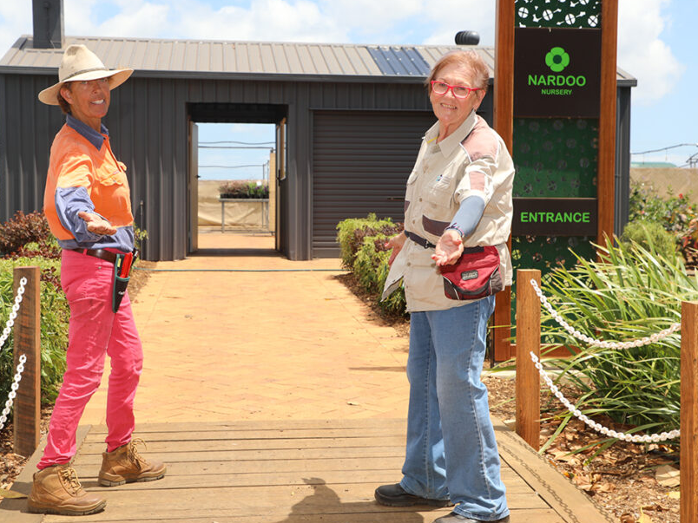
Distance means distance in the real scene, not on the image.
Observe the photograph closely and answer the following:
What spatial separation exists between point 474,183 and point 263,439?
2.14m

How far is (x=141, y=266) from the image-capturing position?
13730mm

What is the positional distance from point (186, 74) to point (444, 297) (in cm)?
1272

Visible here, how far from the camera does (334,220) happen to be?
16002 mm

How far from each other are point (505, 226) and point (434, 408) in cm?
83

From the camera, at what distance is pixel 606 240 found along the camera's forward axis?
617cm

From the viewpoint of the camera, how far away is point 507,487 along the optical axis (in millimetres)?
3639

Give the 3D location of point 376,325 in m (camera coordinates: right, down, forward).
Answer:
(0.30, 0.71, 8.83)

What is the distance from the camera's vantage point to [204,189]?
32.1 meters

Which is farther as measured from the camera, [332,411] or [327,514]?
[332,411]

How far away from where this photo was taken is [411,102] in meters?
15.7

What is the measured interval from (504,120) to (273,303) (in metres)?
4.84

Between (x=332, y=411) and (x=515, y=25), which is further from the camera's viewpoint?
(x=515, y=25)

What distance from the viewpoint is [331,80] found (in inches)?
601

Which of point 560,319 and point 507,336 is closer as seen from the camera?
point 560,319

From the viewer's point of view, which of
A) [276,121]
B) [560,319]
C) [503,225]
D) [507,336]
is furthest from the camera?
[276,121]

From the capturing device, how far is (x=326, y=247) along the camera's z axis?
1613 cm

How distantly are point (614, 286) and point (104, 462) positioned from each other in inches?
126

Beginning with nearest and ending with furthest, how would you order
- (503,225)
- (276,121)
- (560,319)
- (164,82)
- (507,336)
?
(503,225), (560,319), (507,336), (164,82), (276,121)

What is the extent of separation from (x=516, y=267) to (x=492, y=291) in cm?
367

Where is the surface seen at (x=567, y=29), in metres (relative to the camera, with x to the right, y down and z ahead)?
(1.79, -1.91, 6.49)

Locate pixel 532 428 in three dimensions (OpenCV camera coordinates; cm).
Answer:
(101, 91, 437)

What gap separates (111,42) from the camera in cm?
1687
